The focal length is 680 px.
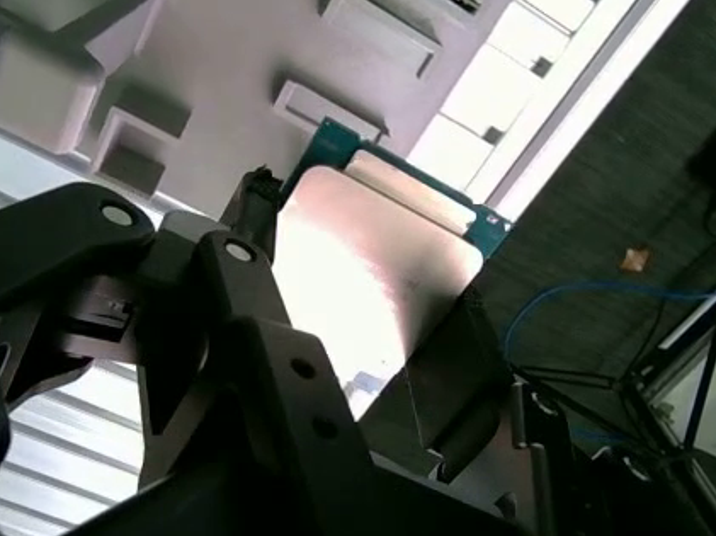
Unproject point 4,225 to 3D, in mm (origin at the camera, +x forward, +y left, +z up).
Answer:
(91, 50, 6)

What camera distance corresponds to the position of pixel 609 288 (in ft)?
4.54

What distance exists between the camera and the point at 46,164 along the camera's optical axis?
35.2 cm

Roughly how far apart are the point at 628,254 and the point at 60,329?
136.4 centimetres

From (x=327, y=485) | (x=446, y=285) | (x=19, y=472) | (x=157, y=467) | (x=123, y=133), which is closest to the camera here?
(x=327, y=485)

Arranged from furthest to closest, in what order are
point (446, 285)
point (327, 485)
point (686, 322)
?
point (686, 322) → point (446, 285) → point (327, 485)

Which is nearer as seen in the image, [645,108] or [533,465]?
[533,465]

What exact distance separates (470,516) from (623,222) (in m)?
1.31

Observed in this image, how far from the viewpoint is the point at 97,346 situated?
107 mm

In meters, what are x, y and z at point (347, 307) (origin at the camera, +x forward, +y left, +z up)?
(0.154, 0.003, -0.009)

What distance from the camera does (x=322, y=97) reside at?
0.33m

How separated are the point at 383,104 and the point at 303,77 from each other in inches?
1.63

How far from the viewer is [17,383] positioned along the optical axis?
99 millimetres

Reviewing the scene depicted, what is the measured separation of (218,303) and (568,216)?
1271mm

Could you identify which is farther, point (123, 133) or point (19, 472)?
point (19, 472)

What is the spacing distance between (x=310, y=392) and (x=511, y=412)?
2.00 inches

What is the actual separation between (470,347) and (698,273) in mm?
1382

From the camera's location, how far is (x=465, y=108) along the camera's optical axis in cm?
35.0

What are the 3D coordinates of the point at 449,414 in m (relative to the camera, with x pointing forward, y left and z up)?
(0.137, -0.018, -0.030)

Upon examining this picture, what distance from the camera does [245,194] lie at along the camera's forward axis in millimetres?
151

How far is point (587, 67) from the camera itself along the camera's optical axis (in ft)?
1.13

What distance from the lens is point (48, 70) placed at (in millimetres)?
186
